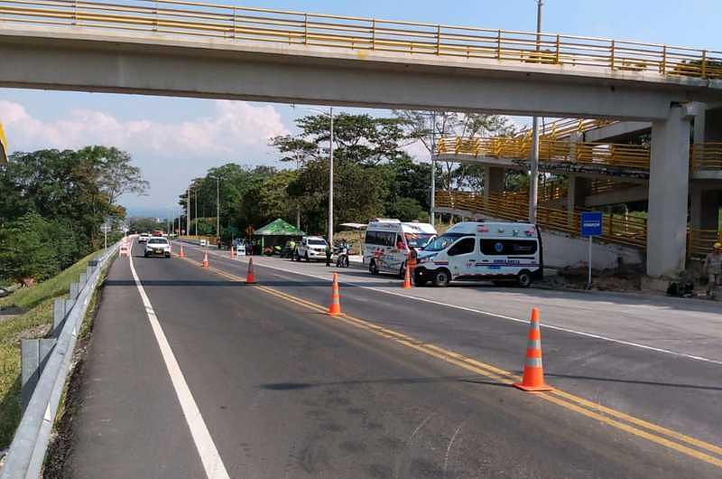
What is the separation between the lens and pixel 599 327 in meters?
14.1

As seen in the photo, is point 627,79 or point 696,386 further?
point 627,79

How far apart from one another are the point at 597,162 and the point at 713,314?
16223 millimetres

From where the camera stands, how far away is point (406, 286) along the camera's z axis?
82.3 ft

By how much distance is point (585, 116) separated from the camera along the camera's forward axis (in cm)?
2548

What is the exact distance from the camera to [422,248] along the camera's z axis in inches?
1203

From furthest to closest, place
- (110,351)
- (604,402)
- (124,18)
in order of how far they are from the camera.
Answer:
(124,18), (110,351), (604,402)

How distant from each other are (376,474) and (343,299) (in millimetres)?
14345

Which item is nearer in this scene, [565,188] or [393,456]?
[393,456]

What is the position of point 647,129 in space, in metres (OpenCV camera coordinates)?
(14.07, -5.38, 33.94)

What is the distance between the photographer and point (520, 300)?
818 inches

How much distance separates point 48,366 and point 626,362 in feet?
25.3

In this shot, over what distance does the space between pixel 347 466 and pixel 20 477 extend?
2492 mm

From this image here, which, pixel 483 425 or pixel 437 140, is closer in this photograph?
pixel 483 425

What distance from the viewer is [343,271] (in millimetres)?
37750

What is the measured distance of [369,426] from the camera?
6.50 metres

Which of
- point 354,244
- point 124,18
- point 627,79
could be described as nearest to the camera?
point 124,18

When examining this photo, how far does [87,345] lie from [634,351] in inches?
348

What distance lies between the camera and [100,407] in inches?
283

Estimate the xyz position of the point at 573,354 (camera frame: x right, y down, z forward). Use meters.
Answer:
(3.24, 1.76, 10.55)

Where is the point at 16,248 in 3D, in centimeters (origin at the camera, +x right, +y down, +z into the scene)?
(-3042, 76, 6109)

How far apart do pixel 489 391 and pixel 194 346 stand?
5.19 metres

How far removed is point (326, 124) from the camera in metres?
78.2
